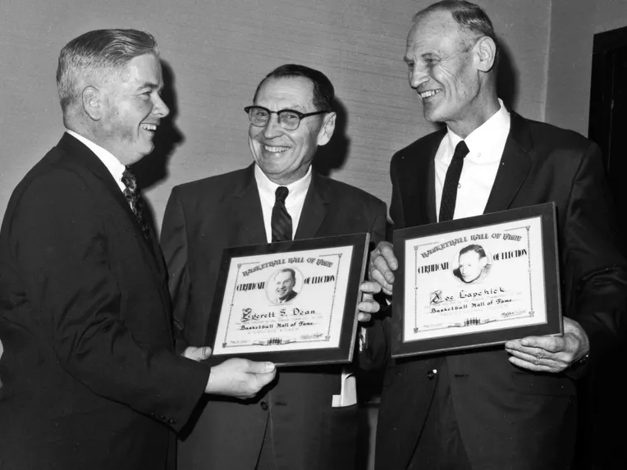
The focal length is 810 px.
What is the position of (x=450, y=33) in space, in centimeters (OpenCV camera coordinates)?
(43, -63, 250)

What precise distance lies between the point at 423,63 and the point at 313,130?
43cm

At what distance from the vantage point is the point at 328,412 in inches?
96.4

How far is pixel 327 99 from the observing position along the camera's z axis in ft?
9.09

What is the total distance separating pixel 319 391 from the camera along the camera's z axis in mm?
2445

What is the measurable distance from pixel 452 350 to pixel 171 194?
1.09 m

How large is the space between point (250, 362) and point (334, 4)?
2.09 meters

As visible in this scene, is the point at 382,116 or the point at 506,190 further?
the point at 382,116

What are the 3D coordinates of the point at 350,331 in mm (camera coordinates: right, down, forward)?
(99, 256, 2133)

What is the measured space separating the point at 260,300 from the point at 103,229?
0.51m

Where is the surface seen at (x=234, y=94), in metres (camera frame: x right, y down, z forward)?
(-0.34, -0.61, 3.50)

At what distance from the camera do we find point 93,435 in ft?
6.38

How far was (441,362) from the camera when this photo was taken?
2264 mm

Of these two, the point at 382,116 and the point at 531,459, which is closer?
the point at 531,459

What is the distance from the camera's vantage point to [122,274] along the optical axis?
201 centimetres

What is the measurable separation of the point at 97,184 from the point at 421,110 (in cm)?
224

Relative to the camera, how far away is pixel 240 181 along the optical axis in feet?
8.77

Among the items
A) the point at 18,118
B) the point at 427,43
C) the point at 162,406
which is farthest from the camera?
the point at 18,118

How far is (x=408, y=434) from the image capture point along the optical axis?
2298mm

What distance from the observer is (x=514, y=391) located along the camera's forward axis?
2.19m

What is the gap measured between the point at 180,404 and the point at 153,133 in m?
0.79

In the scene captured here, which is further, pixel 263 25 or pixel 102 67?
pixel 263 25

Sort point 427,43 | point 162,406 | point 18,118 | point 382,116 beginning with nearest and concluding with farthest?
point 162,406
point 427,43
point 18,118
point 382,116
